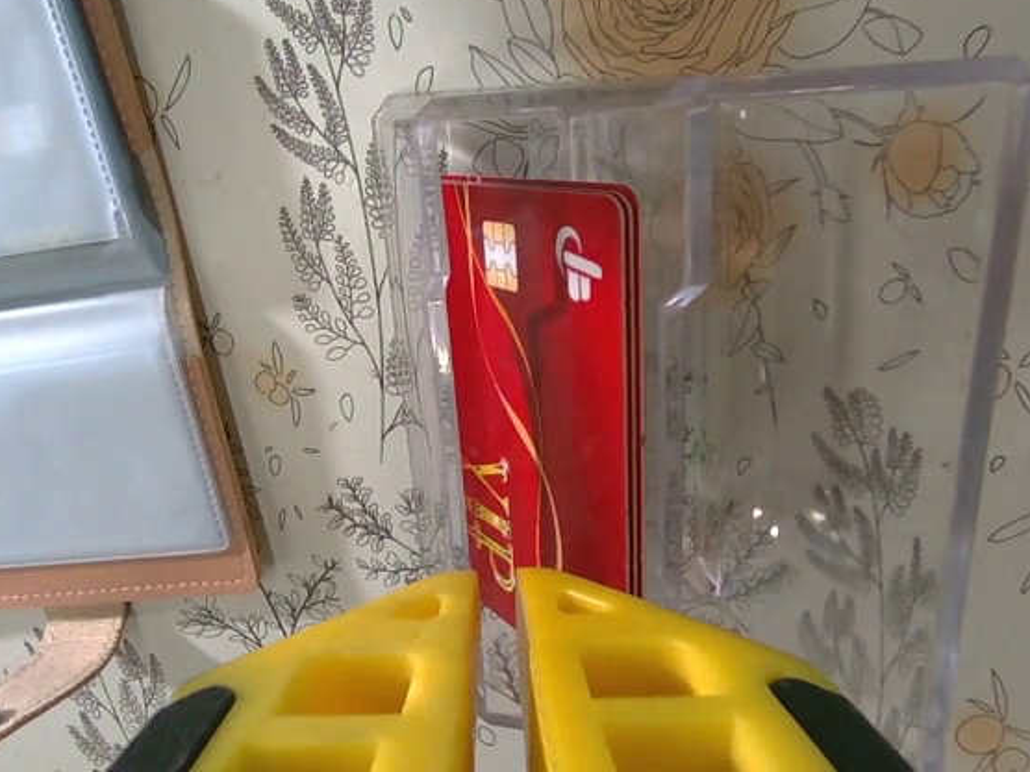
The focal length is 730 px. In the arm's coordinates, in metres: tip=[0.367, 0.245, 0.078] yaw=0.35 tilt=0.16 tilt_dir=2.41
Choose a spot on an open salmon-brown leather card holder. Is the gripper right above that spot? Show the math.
Open salmon-brown leather card holder: at (39, 421)
Where the gripper would land: (508, 484)
Gap right in the picture ~ -0.103 m
Gap up in the picture ~ -0.002 m
Picture right, in the arm's axes = (cos(yaw), sin(yaw)) = (cos(0.35), sin(0.35)) = (0.939, 0.343)
Picture up, in the arm's axes = (-sin(yaw), cos(yaw)) = (-0.343, 0.939)
Move = gap right * picture right + gap up * picture up = -0.103 * (0.939, 0.343) + (-0.002) * (-0.343, 0.939) = (-0.096, -0.037) m
New position = tip + move = (0.367, 0.245) + (-0.096, -0.037) = (0.271, 0.208) m
Distance to move = sqrt((-0.096)**2 + (-0.037)**2) = 0.103 m
Lined up (within 0.02 m)? 0.103 >= 0.02, so no
